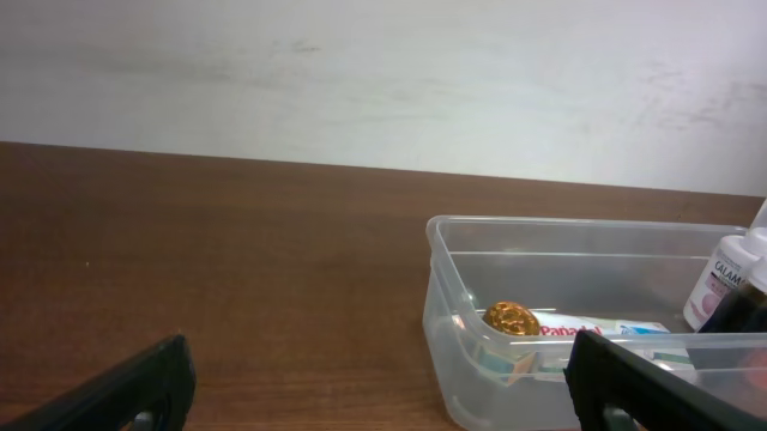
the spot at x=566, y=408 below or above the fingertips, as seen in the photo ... below
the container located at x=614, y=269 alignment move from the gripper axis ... 8.5 inches to the right / 5.3 inches down
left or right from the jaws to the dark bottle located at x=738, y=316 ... right
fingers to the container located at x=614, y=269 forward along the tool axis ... 9.3 inches
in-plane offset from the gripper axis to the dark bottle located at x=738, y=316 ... 10.8 inches to the right / 5.1 inches down
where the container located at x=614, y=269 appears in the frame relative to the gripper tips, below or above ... above
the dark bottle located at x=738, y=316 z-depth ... 11.8 inches
